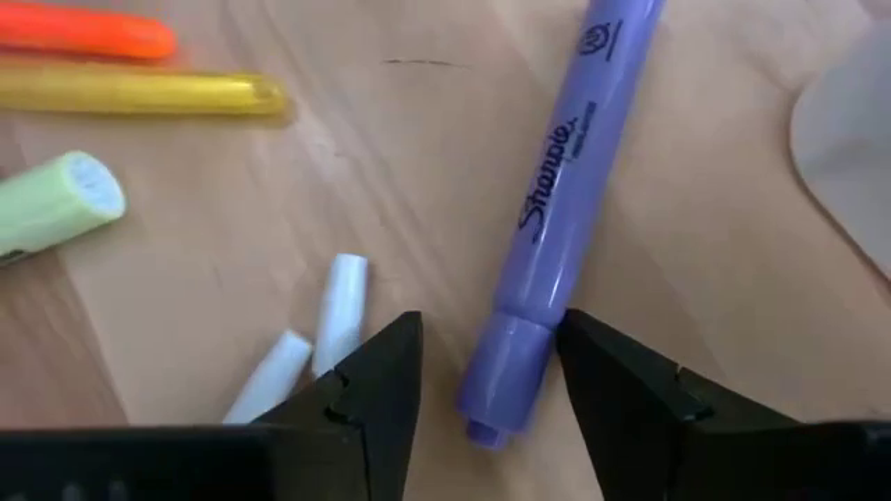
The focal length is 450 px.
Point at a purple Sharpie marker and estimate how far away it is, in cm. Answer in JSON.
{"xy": [564, 195], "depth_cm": 10.2}
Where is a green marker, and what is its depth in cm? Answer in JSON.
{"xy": [63, 199], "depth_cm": 10.5}
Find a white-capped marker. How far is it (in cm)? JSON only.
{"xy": [338, 338], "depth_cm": 10.6}
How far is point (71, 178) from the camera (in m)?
0.105
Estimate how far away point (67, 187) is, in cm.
10.4
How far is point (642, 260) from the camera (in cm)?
11.2
